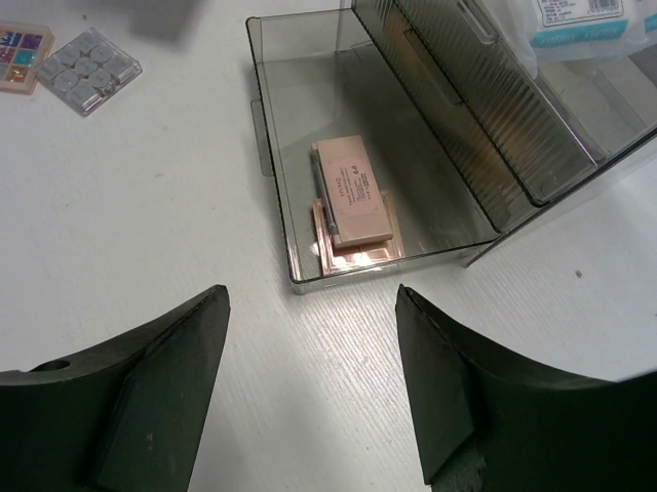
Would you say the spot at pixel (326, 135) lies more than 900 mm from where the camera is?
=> no
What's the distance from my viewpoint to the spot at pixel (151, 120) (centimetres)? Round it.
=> I'd estimate 37 cm.
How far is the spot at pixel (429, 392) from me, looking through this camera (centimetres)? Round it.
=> The camera is 10 cm from the spot at pixel (429, 392).
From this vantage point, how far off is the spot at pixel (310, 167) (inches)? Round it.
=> 14 in, roughly.
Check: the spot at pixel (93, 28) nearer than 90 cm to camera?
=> yes
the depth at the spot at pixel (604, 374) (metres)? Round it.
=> Roughly 0.32 m.
